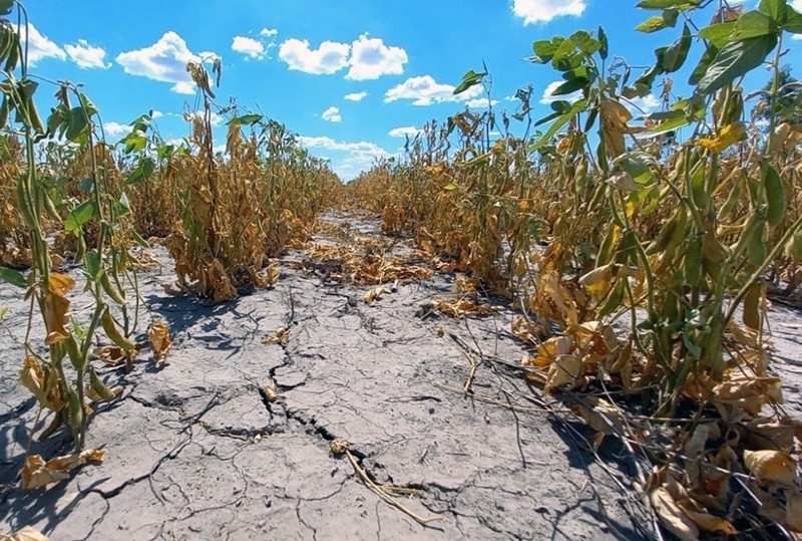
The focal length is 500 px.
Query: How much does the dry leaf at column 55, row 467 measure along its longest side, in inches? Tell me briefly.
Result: Roughly 3.1 in.
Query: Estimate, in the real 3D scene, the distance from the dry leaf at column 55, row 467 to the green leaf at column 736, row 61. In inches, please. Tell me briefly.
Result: Best guess: 25.5 in.
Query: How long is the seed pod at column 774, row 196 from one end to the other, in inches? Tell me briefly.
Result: Somewhere around 1.9 in.
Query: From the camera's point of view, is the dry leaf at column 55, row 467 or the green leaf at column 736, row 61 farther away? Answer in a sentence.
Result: I think the dry leaf.
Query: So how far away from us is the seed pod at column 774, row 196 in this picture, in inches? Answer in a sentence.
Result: It's about 16.0 in away.
